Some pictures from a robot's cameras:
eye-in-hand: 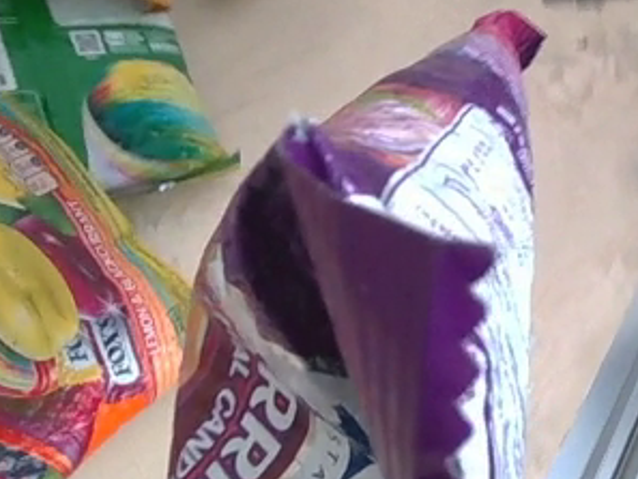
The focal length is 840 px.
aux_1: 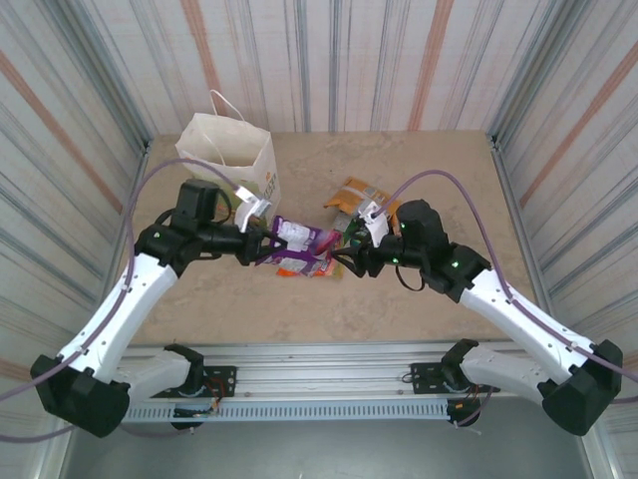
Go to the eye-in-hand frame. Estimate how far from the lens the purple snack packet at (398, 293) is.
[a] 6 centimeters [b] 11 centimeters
a
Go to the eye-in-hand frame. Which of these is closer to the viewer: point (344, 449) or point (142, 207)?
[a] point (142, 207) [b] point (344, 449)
b
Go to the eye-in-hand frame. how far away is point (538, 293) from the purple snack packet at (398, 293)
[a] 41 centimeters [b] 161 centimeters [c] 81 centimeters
a
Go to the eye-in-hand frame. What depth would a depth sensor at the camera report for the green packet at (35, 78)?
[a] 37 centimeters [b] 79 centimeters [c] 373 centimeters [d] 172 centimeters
a
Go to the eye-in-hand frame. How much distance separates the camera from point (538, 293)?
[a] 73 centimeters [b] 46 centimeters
b
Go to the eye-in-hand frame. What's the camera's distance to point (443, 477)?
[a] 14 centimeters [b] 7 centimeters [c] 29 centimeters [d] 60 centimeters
b
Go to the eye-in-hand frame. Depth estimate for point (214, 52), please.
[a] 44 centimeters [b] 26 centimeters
a
